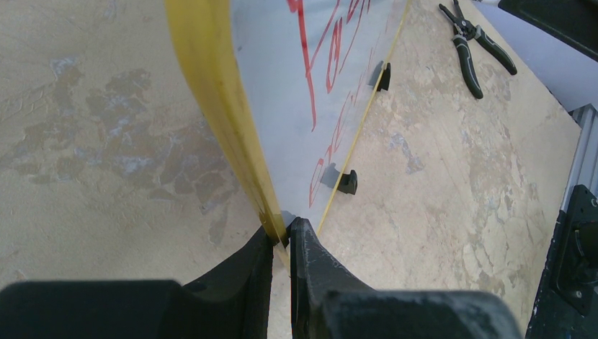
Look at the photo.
Looking at this photo, would you say the surface at (66,231) is nearer to the camera than the surface at (578,273)? Return a boolean.

True

Please tell me the depth of the surface at (249,309) as seen from the camera. (Unit: millimeters)

72

How far does the camera sit from the surface at (392,241) (millimeters)?

337

distance camera the surface at (242,169)
(Unit: millimeters)

86

